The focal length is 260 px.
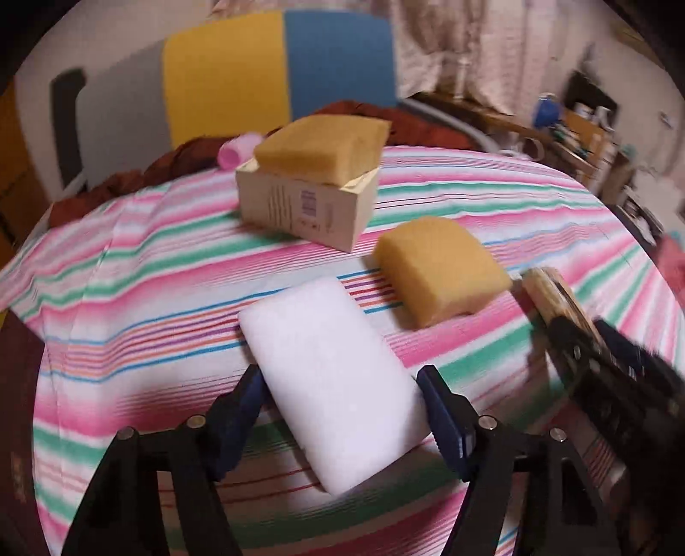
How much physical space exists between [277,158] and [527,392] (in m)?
0.201

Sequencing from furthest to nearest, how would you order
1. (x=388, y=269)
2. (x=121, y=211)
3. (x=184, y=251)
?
1. (x=121, y=211)
2. (x=184, y=251)
3. (x=388, y=269)

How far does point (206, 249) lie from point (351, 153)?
12.9cm

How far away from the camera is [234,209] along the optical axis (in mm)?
217

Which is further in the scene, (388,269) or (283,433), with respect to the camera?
(388,269)

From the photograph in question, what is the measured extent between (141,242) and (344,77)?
80.0 centimetres

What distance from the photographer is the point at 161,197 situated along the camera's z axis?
25.4 centimetres

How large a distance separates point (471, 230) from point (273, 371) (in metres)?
0.205

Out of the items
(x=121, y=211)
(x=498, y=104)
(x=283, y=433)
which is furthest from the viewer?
(x=498, y=104)

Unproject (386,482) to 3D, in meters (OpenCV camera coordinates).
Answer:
(0.020, 0.081, 0.094)

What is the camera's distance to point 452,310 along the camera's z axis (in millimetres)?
139

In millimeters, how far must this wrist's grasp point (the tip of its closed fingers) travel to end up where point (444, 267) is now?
77

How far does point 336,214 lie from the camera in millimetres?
165

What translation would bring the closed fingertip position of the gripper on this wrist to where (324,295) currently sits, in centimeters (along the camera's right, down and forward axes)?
(-0.8, -3.7, 0.2)

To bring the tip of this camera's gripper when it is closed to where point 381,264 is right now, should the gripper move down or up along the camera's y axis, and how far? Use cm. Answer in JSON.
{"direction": "up", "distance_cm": 5.7}

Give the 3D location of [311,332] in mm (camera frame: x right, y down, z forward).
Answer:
(-13, 15, 119)

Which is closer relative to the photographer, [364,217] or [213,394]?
[213,394]

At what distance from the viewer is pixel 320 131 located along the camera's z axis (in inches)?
5.36

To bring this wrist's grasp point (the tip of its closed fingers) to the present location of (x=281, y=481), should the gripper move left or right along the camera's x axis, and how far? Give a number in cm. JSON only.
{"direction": "left", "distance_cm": 2.5}

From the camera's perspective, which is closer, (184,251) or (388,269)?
(388,269)

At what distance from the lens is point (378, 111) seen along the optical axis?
46.3 centimetres

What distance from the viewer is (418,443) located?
9.5 cm

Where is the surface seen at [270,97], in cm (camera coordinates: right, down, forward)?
(-20.9, -60.5, 59.6)

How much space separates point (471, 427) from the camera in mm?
70

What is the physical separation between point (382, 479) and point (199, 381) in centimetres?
10.2

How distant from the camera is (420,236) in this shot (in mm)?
150

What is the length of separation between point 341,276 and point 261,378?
8.8 centimetres
